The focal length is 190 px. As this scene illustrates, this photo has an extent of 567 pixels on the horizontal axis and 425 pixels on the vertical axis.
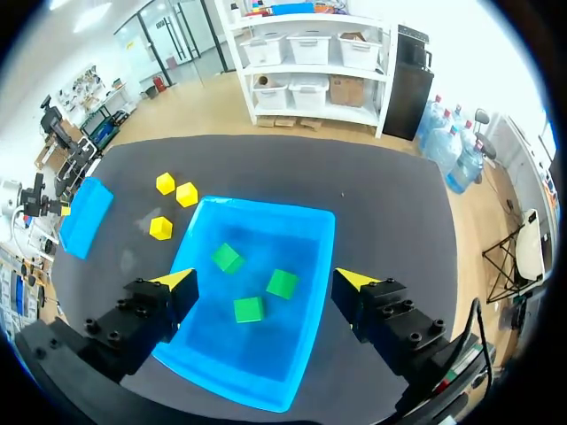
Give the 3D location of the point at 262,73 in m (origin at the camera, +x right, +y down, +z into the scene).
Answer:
(-0.073, -0.981, 1.117)

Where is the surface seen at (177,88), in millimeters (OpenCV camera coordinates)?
(-1893, -2372, 2827)

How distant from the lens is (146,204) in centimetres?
35.6

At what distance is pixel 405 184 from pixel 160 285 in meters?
0.368

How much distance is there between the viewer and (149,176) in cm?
40.7

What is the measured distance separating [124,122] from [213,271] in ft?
14.081

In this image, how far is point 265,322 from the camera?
0.212 meters

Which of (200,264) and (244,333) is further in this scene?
(200,264)

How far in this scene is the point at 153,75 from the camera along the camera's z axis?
269.1cm

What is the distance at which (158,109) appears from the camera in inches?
96.34

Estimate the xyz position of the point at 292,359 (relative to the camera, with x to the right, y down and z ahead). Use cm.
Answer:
(2.6, 19.7, 18.0)

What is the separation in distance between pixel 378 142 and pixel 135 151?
1559mm

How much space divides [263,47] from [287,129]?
0.736 m

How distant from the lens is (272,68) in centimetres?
106.9

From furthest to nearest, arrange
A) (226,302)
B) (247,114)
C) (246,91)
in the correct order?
(247,114)
(246,91)
(226,302)

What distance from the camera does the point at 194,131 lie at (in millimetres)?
1772

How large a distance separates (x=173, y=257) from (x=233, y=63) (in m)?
3.457

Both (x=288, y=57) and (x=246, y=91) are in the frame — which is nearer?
(x=288, y=57)

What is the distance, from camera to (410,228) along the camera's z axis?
0.239m

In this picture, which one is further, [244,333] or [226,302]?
[226,302]

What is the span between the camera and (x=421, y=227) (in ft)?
0.774

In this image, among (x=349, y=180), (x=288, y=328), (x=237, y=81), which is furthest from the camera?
(x=237, y=81)

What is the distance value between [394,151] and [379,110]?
1.320m
